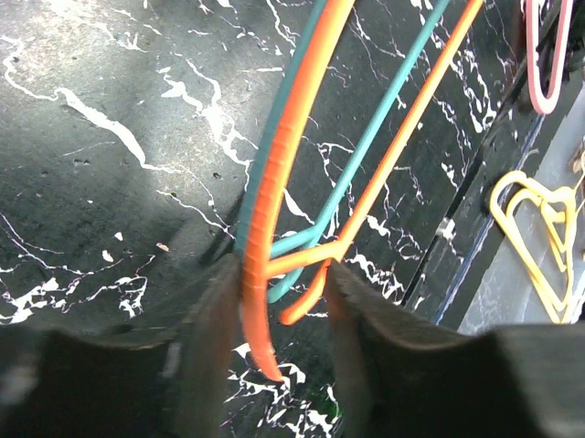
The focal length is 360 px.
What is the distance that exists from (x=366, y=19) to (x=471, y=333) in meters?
0.39

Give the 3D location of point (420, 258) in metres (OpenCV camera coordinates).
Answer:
(0.132, 0.037, 0.352)

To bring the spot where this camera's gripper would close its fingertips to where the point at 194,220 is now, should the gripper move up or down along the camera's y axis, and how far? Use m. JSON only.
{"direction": "up", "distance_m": 0.019}

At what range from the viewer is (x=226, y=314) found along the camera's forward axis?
0.387 ft

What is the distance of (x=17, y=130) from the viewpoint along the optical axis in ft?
0.50

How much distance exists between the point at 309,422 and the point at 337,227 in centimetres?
16.8

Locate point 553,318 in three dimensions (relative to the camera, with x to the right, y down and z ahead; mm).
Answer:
(484, 175, 640)

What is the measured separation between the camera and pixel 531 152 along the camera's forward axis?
45.5 cm

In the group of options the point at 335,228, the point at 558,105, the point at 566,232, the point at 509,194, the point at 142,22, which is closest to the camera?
the point at 142,22

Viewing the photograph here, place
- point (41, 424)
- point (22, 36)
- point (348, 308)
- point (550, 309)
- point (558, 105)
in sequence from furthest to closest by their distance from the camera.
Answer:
point (550, 309), point (558, 105), point (22, 36), point (348, 308), point (41, 424)

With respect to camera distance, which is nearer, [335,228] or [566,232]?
[335,228]

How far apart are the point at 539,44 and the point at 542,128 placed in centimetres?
10.5

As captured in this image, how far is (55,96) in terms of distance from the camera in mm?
159

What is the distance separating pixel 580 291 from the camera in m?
0.71

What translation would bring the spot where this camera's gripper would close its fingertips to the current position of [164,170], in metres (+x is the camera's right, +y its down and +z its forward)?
(-0.063, -0.047, 0.044)

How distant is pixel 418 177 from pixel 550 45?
0.29m

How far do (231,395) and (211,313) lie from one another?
179mm

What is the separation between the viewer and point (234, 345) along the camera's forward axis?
0.24m

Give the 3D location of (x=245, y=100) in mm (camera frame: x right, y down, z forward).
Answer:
(-24, -72, 213)

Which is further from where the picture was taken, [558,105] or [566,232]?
[566,232]

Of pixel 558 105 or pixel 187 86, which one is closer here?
pixel 187 86

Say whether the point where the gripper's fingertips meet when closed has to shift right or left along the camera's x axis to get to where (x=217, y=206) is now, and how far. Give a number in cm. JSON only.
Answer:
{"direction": "left", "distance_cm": 3.9}

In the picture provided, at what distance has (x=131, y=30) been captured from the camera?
0.17 meters

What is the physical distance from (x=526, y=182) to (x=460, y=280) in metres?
0.15

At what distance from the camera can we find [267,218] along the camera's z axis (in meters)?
0.12

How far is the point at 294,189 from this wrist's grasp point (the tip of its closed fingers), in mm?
106

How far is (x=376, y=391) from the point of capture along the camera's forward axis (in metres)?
0.07
